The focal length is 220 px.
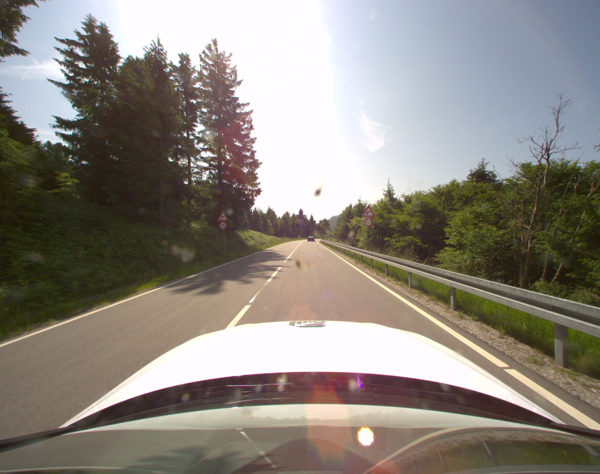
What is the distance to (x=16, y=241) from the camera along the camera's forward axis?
9.09 metres

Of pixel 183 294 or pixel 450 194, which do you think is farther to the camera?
pixel 450 194

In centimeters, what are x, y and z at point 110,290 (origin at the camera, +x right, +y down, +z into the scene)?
(-688, 194, 799)

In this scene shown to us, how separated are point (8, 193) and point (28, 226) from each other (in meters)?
1.48

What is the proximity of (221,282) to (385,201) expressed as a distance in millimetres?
21787

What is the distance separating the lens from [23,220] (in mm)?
9712

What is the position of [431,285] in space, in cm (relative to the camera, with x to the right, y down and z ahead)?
(339, 132, 599)

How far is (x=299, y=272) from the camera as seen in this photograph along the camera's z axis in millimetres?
9269

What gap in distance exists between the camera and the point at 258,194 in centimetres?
3240

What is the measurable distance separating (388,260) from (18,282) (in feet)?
39.5

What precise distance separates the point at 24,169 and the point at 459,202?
1009 inches

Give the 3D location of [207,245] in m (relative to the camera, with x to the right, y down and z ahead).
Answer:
(-7.99, 0.84, 18.52)

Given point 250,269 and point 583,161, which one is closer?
point 250,269

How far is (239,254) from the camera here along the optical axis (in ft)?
59.8

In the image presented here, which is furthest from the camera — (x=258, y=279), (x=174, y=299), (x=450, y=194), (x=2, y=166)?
(x=450, y=194)

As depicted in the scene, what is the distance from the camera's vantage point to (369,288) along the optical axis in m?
6.32

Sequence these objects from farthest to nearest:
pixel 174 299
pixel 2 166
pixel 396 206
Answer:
pixel 396 206 → pixel 2 166 → pixel 174 299

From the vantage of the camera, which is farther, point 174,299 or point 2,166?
point 2,166

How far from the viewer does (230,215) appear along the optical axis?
2739cm

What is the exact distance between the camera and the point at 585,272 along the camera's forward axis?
332 inches

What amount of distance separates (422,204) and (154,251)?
2041 centimetres

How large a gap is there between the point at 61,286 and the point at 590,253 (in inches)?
739

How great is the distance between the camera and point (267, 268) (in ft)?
34.6
